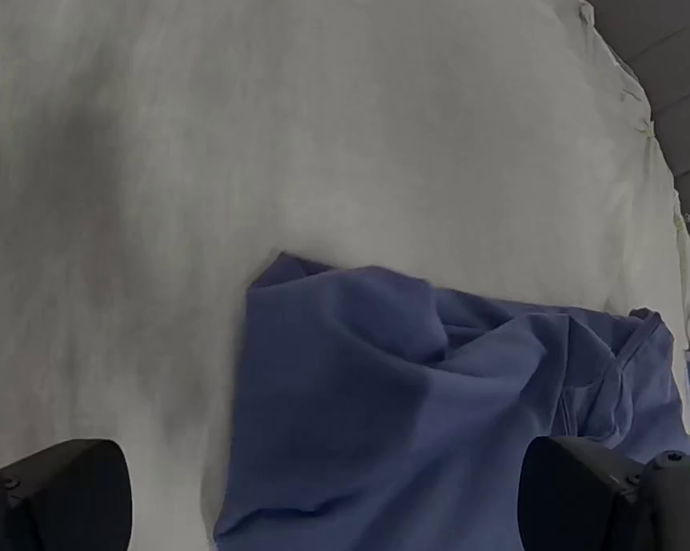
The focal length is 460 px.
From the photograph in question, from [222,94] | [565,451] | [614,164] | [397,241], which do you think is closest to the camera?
[565,451]

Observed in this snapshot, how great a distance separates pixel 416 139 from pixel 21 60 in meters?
0.207

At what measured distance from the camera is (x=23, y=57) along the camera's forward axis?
0.118m

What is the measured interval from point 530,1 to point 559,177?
376 mm

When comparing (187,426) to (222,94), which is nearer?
(187,426)

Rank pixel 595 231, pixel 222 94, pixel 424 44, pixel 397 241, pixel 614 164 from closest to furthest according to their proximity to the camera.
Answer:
pixel 222 94
pixel 397 241
pixel 424 44
pixel 595 231
pixel 614 164

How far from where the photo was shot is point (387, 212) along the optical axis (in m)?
0.222

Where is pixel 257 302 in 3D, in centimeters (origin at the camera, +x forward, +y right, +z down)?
(15.7, -3.1, 1.0)

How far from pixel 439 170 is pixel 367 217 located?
0.248 ft

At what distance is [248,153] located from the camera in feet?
0.572

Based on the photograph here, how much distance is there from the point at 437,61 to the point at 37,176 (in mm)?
276

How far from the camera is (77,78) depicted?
0.429 feet

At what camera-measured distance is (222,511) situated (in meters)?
0.129

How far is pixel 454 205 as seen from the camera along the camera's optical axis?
0.861 feet

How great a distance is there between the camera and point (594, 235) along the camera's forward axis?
408mm

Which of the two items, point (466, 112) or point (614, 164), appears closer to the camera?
point (466, 112)

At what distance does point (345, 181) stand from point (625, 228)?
0.432m

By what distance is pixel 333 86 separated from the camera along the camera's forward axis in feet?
0.719

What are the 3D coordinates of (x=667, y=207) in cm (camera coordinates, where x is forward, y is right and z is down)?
(65.9, 56.4, -10.6)

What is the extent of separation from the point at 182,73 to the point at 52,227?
8.4cm

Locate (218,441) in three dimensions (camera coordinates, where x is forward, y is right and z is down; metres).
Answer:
(0.134, -0.039, 0.053)

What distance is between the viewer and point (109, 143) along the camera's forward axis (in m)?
0.135

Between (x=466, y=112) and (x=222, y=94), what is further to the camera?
(x=466, y=112)
